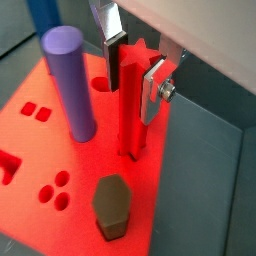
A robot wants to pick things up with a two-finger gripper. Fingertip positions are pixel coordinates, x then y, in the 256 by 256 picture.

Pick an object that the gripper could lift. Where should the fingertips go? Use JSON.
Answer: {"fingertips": [[83, 218], [141, 206]]}

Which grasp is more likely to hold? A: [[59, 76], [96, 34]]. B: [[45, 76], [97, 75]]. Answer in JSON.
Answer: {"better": "B", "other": "finger_hits_object"}

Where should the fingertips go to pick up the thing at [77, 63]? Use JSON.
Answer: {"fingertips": [[42, 85], [97, 68]]}

